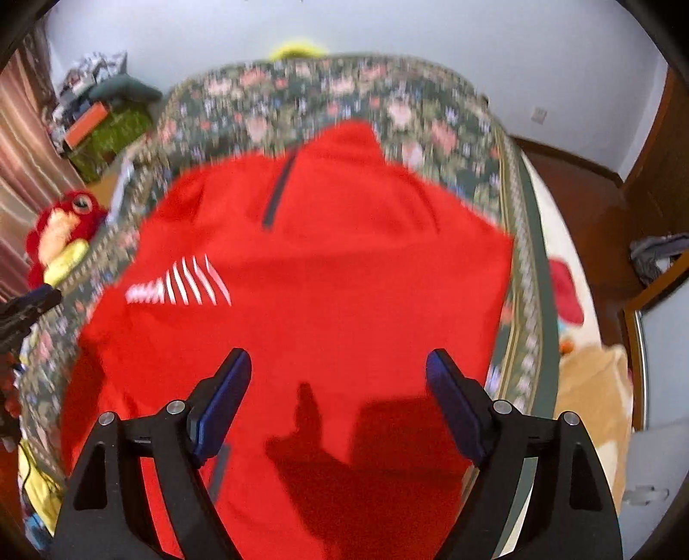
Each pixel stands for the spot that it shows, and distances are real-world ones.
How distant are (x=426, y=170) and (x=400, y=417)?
298 mm

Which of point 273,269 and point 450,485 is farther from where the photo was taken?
point 273,269

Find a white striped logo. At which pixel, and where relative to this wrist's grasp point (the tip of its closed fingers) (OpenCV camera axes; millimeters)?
(185,287), offset (-142, -34, 92)

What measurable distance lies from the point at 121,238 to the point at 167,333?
1.133ft

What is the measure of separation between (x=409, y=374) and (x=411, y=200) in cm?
14.9

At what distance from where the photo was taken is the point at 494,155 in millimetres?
313

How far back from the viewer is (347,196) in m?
0.231

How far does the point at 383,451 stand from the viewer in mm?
150

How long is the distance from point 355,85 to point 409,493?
0.554 meters

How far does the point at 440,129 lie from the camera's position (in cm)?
32.0

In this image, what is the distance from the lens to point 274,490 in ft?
0.461

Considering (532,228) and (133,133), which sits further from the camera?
(133,133)

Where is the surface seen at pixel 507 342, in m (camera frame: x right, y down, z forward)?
(0.143, 0.049, 0.185)

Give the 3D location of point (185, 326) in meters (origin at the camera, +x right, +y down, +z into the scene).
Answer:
(-0.136, 0.038, 0.211)

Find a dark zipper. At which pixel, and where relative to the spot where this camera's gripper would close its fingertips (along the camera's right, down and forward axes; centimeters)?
[278,196], offset (-5.7, -12.2, 11.6)

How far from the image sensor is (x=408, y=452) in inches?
5.78

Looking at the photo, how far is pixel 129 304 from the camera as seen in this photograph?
234mm

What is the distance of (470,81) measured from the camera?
0.868 m

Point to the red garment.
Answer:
[327,267]

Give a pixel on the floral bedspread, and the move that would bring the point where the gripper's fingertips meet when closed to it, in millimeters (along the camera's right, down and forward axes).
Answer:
(327,93), offset (-16, -380, 258)

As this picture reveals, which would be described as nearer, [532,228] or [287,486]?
[287,486]
